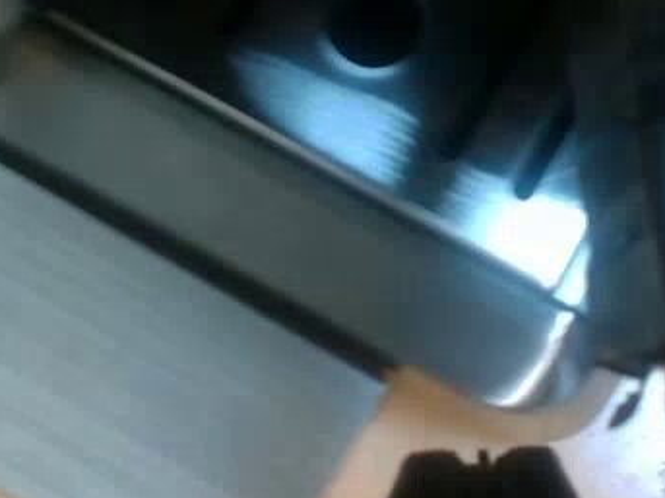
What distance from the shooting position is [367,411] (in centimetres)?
21.5

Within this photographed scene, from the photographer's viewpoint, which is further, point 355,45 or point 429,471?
point 355,45

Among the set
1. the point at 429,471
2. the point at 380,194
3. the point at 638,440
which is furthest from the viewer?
the point at 638,440

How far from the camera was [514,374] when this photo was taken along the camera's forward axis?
21.2 cm

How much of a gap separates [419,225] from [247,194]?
0.032m

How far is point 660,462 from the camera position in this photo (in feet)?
0.851

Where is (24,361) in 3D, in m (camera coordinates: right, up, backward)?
(-0.056, -0.021, -0.220)

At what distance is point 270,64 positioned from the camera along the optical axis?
219 mm

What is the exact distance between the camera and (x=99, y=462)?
0.712ft

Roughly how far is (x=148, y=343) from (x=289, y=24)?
2.53 inches

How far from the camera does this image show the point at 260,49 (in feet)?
0.720

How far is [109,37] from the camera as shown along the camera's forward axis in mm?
221

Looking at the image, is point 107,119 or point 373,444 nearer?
point 107,119

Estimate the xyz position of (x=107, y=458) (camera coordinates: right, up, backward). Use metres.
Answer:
(-0.040, -0.038, -0.217)

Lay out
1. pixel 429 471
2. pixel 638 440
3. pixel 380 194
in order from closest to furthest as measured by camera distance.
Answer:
pixel 429 471, pixel 380 194, pixel 638 440

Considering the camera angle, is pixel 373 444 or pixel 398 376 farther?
pixel 373 444

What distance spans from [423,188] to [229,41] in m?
0.045

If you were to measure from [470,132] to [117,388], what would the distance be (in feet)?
0.261

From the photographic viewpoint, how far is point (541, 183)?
0.212 meters

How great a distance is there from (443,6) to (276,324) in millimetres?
67

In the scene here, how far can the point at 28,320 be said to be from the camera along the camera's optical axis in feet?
0.726

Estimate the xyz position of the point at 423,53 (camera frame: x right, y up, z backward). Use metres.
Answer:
(0.017, 0.036, -0.217)
